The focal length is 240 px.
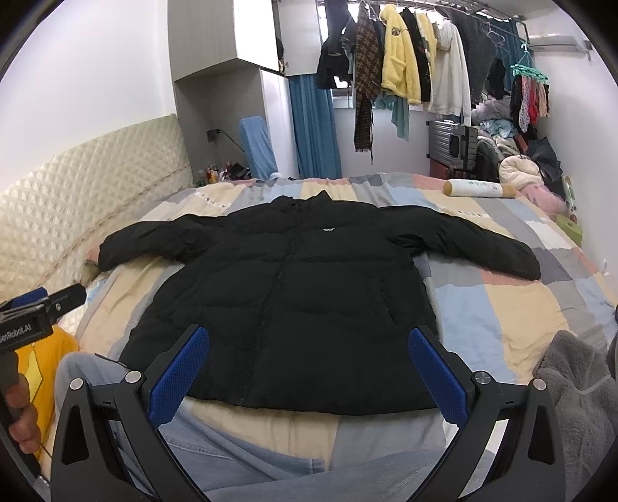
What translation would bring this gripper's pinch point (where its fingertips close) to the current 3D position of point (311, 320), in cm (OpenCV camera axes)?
(0.6, 6.5, 24.8)

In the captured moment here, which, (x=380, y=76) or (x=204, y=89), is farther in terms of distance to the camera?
(x=204, y=89)

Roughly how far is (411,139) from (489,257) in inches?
78.82

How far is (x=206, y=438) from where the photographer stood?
0.22m

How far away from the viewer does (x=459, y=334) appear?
348 mm

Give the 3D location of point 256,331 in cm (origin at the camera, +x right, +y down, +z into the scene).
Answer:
(-8.2, 11.8, 36.1)

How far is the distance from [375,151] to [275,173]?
4.098 ft

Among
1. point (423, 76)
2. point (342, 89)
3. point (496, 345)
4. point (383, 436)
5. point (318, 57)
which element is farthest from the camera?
point (342, 89)

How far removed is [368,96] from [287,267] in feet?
3.67

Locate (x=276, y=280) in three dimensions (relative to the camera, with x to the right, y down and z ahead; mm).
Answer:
(-63, 47, 480)

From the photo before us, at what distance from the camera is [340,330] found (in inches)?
14.03

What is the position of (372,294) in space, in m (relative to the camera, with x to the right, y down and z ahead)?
(0.123, 0.070, 0.433)

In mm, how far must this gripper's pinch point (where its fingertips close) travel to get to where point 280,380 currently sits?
210

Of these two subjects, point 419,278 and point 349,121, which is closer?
point 419,278

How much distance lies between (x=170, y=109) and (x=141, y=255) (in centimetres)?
104.2

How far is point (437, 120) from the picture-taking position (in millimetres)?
1701

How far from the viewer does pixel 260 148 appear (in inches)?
51.06

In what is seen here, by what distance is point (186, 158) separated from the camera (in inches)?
46.38

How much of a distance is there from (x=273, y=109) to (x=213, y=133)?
46.0cm

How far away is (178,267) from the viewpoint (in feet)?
1.99

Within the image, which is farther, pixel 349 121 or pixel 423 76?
pixel 349 121

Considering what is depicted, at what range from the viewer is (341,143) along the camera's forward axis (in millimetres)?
2140

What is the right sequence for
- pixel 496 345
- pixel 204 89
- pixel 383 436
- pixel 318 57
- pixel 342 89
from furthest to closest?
pixel 342 89, pixel 318 57, pixel 204 89, pixel 496 345, pixel 383 436

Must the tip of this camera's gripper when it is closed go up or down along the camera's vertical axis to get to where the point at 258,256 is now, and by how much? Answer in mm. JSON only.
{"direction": "up", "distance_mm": 38}

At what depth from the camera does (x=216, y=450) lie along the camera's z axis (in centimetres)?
21.0

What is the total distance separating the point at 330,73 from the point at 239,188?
4.115 ft

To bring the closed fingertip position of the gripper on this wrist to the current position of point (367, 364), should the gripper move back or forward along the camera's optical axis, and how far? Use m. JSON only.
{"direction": "forward", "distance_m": 0.171}
